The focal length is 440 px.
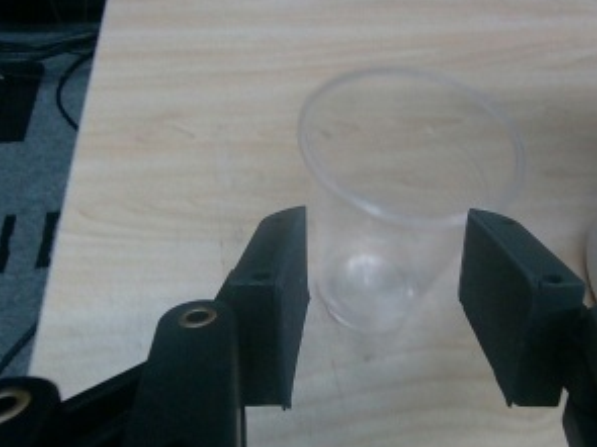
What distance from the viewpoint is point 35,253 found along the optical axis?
3.013ft

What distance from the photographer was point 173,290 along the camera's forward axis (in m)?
0.21

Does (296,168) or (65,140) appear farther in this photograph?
(65,140)

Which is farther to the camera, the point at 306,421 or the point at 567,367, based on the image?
the point at 306,421

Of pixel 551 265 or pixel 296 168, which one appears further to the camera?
pixel 296 168

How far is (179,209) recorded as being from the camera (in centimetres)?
23.4

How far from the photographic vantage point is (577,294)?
0.07m

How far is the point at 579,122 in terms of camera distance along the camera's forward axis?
286mm

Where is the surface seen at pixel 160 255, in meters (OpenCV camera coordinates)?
(-0.065, 0.016, 0.217)

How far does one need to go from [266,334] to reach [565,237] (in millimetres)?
213

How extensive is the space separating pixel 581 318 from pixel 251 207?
183mm

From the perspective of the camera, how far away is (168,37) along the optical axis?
12.95 inches

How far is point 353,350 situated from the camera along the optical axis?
189mm

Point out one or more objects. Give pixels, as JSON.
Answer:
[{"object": "clear plastic cup", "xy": [409, 201]}]

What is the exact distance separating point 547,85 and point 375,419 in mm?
275

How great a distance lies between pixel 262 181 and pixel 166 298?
0.08 m

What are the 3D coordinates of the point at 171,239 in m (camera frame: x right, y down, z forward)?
(-0.062, 0.008, 0.223)

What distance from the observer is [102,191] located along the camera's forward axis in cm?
24.1
